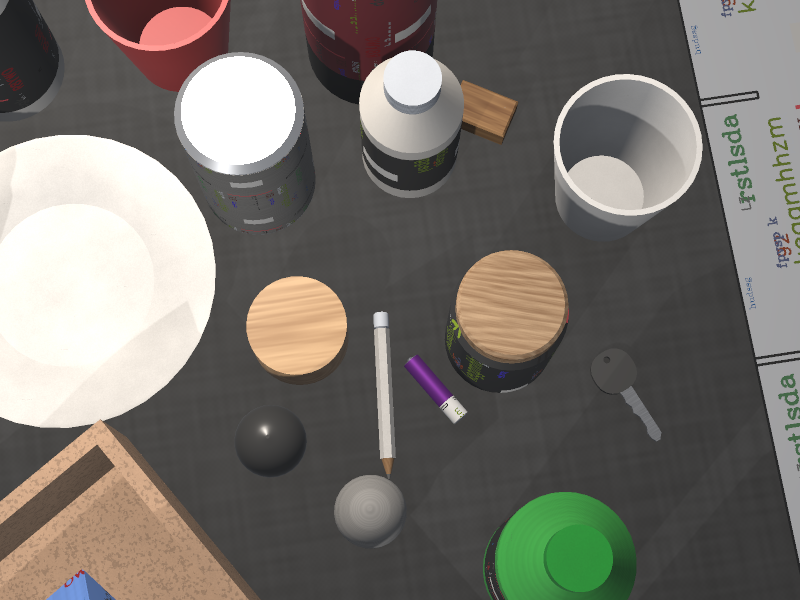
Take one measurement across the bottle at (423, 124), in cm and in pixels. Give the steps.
Real span ≈ 5.4 cm
Edges: (360, 124), (461, 124)
Span in pixels = 461 − 360 = 101 px
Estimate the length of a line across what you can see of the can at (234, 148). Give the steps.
Real span ≈ 6.4 cm
Edges: (192, 167), (305, 118)
Span in pixels = √((305 − 192)² + (167 − 118)²) = 123 px
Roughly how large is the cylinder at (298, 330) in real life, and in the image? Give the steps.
Real span ≈ 6.0 cm
Edges: (275, 282), (322, 378)
Span in pixels = √((322 − 275)² + (378 − 282)²) = 107 px
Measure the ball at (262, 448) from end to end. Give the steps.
Real span ≈ 3.8 cm
Edges: (245, 466), (295, 416)
Span in pixels = √((295 − 245)² + (466 − 416)²) = 71 px
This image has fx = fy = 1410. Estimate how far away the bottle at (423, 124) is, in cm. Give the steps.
Distance from the camera = focal length × real span / span in pixels = 1410 × 5.4 / 101 = 75.4 cm
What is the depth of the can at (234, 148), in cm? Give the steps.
Distance from the camera = focal length × real span / span in pixels = 1410 × 6.4 / 123 = 73.4 cm
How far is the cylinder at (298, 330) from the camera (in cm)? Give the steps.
Distance from the camera = focal length × real span / span in pixels = 1410 × 6.0 / 107 = 79.1 cm
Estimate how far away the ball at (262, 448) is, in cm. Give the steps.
Distance from the camera = focal length × real span / span in pixels = 1410 × 3.8 / 71 = 75.5 cm
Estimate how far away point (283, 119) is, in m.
0.711
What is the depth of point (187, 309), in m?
0.799
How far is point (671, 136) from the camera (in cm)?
76.9
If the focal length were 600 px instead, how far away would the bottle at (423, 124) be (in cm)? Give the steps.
Distance from the camera = focal length × real span / span in pixels = 600 × 5.4 / 101 = 32.1 cm
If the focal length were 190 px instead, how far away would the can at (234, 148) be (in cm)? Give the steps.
Distance from the camera = focal length × real span / span in pixels = 190 × 6.4 / 123 = 9.9 cm
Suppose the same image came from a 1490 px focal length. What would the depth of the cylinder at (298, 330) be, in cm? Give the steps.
Distance from the camera = focal length × real span / span in pixels = 1490 × 6.0 / 107 = 83.6 cm
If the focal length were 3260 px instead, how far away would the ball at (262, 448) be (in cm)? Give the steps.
Distance from the camera = focal length × real span / span in pixels = 3260 × 3.8 / 71 = 174.5 cm
